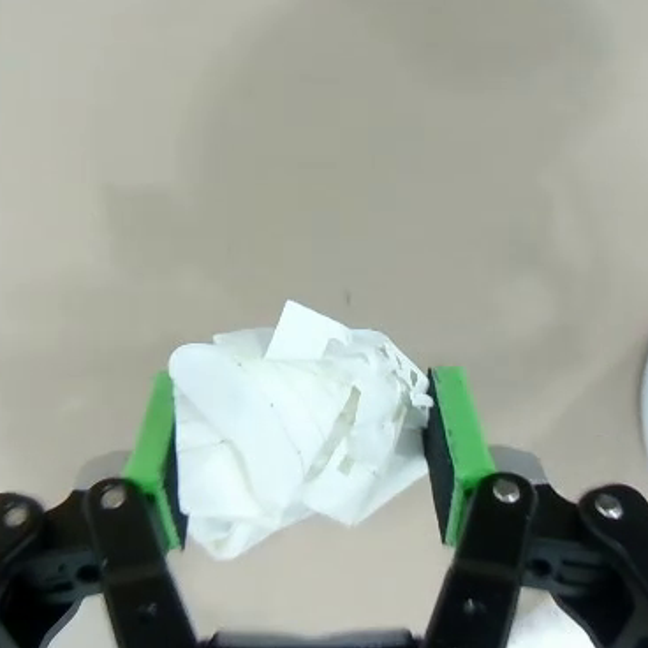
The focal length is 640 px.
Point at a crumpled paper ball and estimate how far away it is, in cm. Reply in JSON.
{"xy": [298, 435], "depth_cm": 12.9}
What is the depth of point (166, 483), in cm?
10.5
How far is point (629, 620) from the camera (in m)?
0.08
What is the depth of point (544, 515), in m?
0.10
